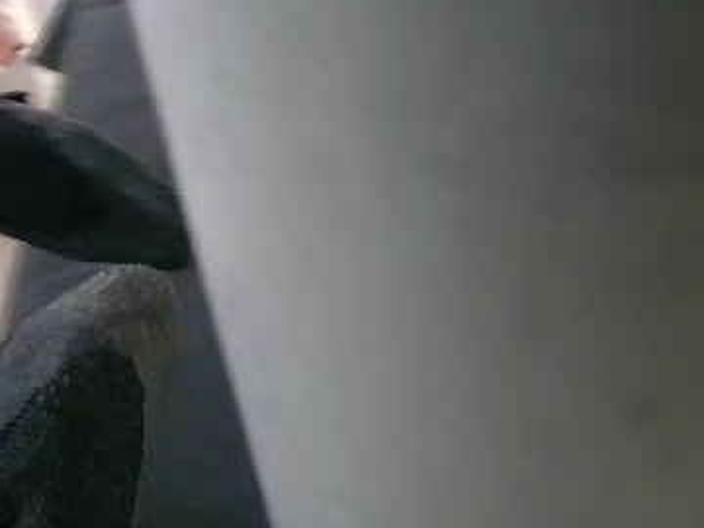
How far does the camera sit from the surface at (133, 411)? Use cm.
8.4 cm
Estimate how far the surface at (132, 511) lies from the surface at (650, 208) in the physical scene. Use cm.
6.0 cm
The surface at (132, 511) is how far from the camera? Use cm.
8.2 cm
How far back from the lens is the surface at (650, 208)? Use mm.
46 mm
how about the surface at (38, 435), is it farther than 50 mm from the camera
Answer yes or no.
yes
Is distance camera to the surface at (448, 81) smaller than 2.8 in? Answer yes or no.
yes
